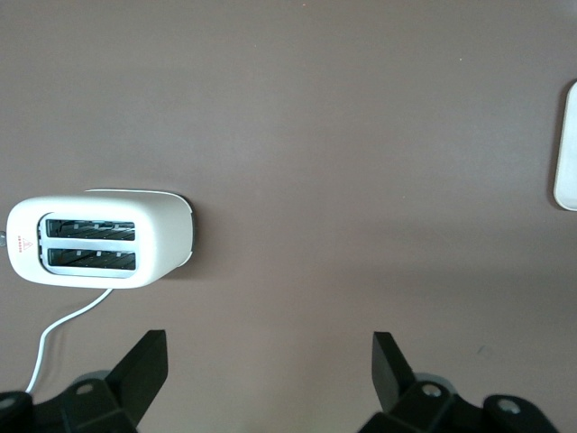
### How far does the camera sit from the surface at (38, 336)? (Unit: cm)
67.2cm

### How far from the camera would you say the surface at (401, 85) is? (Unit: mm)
584mm

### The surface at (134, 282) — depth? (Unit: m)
0.495m

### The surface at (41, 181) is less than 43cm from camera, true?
no

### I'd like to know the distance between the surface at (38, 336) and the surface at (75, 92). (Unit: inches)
18.4in

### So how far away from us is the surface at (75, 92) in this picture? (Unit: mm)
614mm

